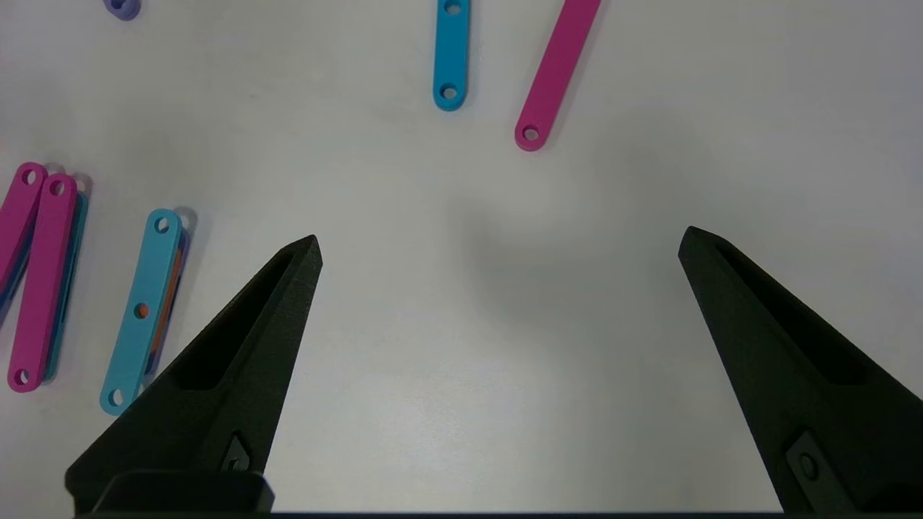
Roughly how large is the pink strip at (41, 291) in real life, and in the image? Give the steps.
Real size ≈ 12.8 cm
Opposite edges: (23, 392), (63, 174)
Size in the image = √((63 - 23)² + (392 - 174)²) = 222 px
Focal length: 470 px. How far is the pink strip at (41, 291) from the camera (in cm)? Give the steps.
Distance from the camera = focal length · real size / size in the image = 470 · 12.8 / 222 = 27.1 cm
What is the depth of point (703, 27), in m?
0.253
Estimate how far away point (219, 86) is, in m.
0.283
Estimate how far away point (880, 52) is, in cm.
24.2
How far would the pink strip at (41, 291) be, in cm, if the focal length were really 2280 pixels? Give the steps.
Distance from the camera = focal length · real size / size in the image = 2280 · 12.8 / 222 = 131.5 cm
